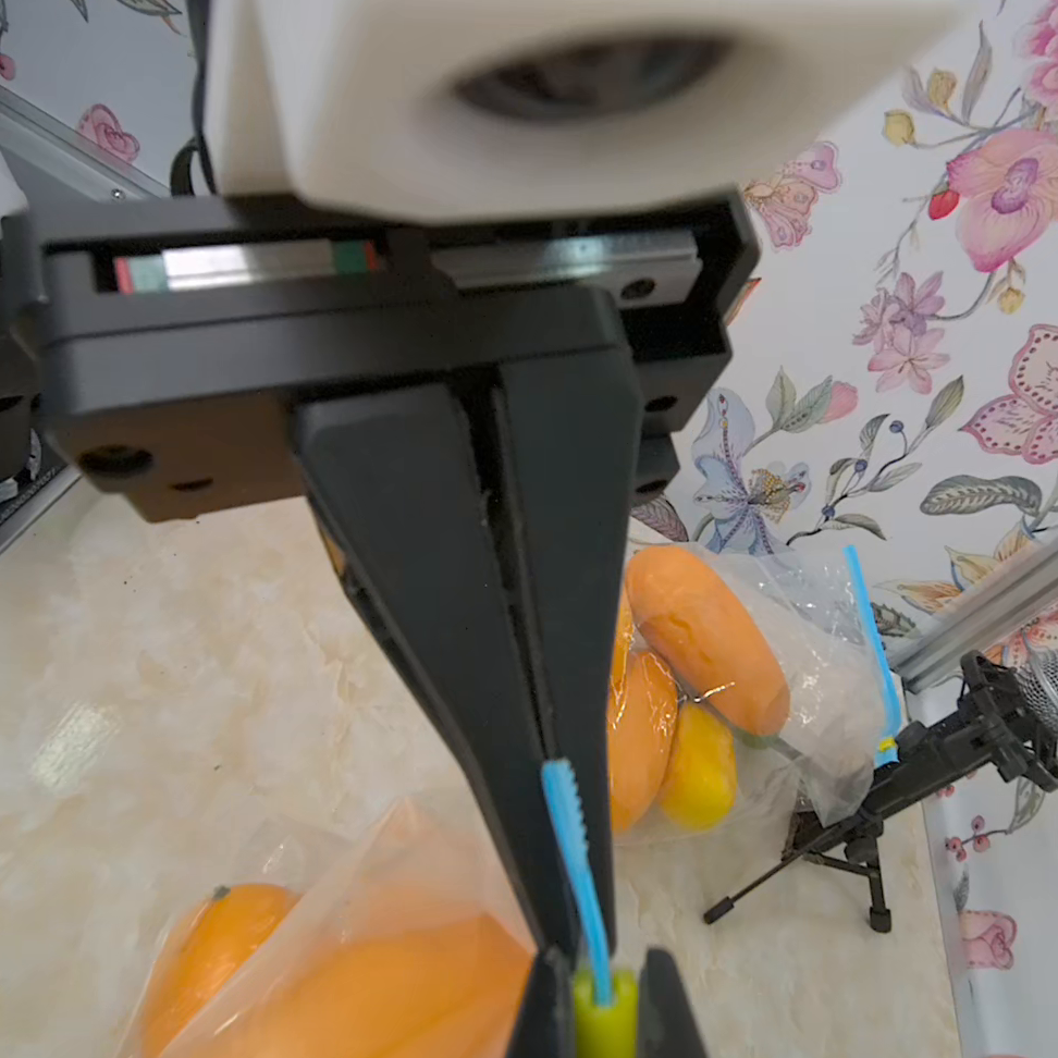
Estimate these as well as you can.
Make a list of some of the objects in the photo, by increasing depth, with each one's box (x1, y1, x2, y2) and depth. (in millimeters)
- yellow toy fruit: [659, 702, 737, 829], 457 mm
- orange toy vegetable: [625, 546, 790, 736], 480 mm

